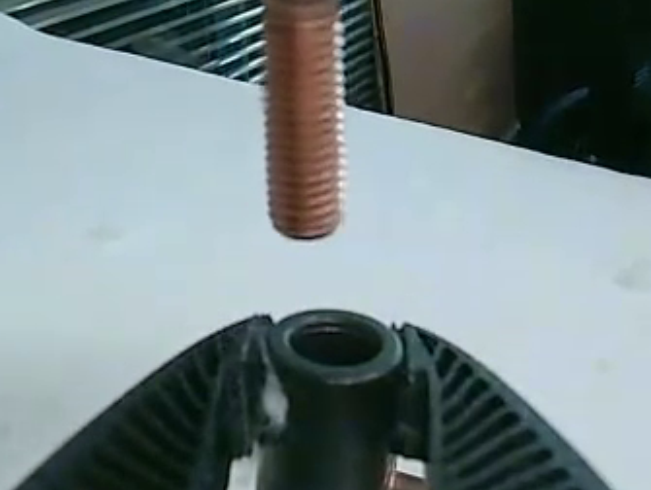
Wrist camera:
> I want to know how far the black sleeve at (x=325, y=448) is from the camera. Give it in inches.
4.9
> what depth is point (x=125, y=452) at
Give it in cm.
10.3
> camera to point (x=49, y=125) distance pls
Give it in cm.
54.7
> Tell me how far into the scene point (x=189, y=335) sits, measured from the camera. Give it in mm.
364
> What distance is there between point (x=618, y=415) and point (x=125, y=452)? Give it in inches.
9.8
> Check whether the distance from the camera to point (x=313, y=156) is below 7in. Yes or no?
Yes
